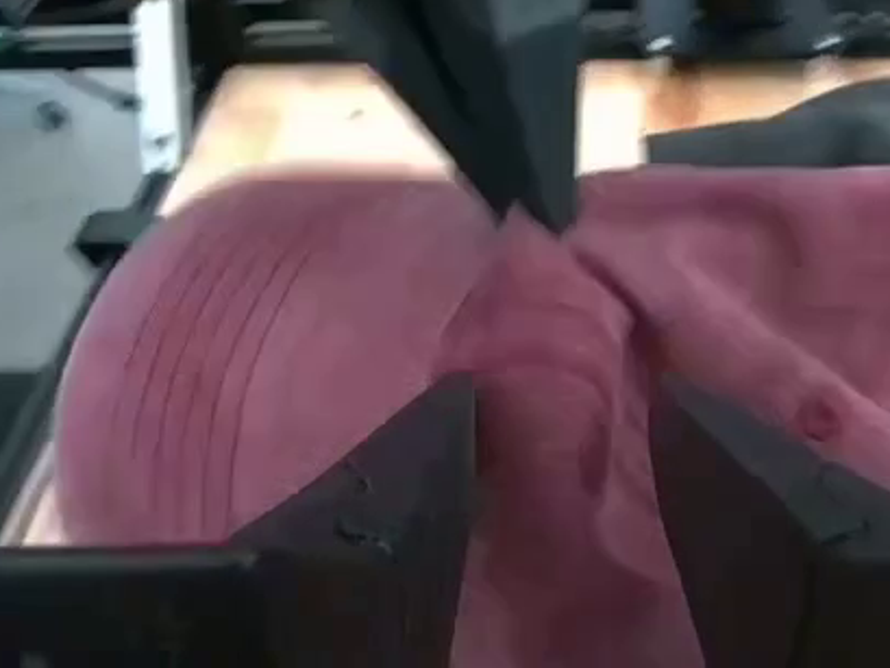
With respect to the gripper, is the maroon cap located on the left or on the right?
Right
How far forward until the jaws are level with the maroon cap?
Around 0.02 m
